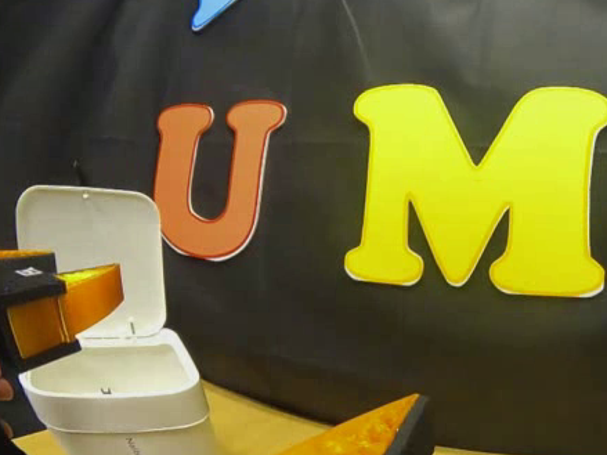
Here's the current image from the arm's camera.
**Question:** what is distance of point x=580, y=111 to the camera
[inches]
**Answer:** ~17 in

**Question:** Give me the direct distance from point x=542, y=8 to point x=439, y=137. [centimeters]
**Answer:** ~25 cm

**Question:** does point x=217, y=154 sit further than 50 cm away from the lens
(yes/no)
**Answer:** yes

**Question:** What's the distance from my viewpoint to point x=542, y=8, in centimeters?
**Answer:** ~47 cm

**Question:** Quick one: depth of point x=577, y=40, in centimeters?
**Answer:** ~44 cm

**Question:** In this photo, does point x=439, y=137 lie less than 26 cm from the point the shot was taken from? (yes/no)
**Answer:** no

